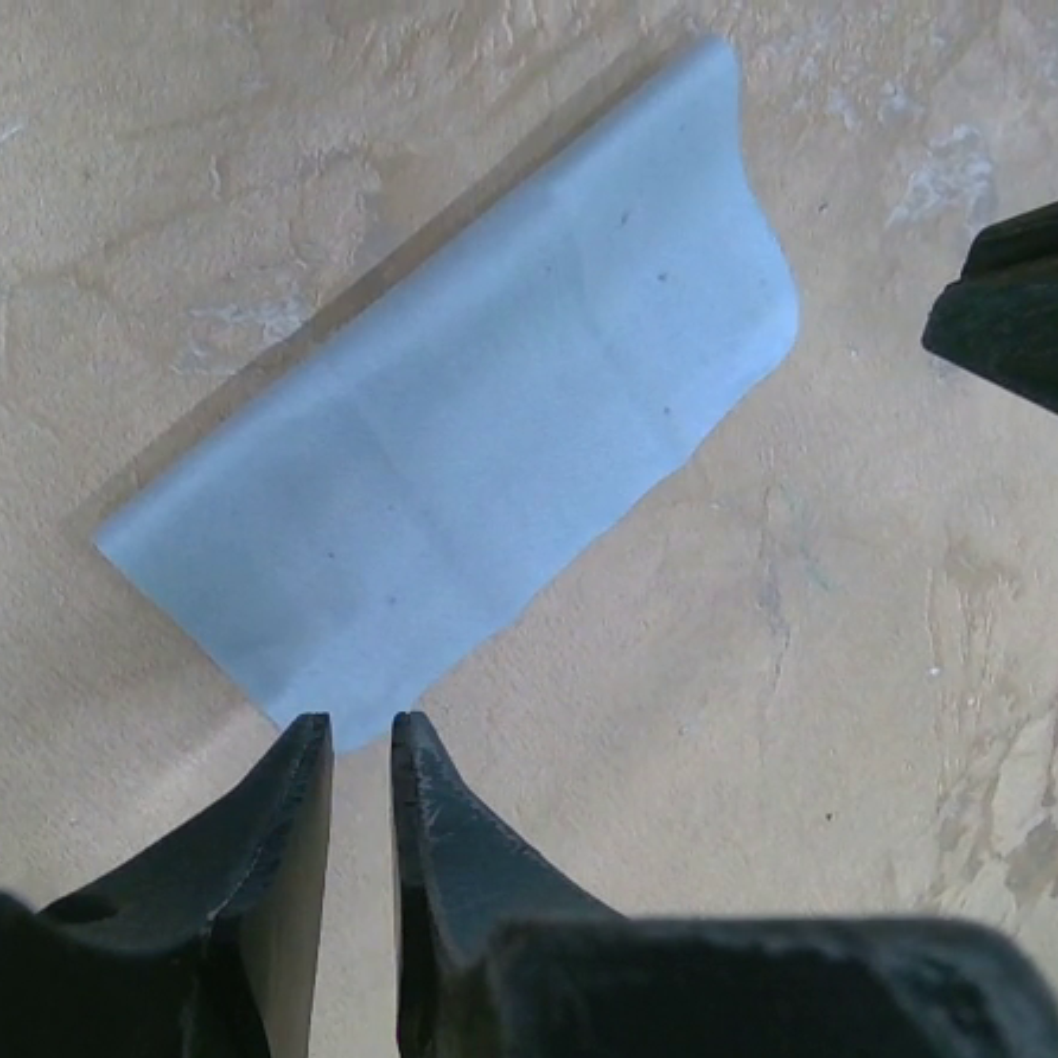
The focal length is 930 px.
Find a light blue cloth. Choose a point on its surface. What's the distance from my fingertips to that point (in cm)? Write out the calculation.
Where the fingertips would meet: pixel (361, 733), depth ≈ 14.8 cm
Light blue cloth: pixel (371, 520), depth ≈ 16.9 cm
Ahead = object depth − fingertip depth = 16.9 − 14.8 = 2.1 cm
Right of the fingertips ≈ 0.1 cm
Down from the fingertips ≈ -3.5 cm
Distance = √(ahead² + right² + down²) = √(2.1² + 0.1² + (-3.5)²) = 4.1 cm
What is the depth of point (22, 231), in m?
0.138
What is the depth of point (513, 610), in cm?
18.6
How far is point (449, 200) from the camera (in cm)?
16.1
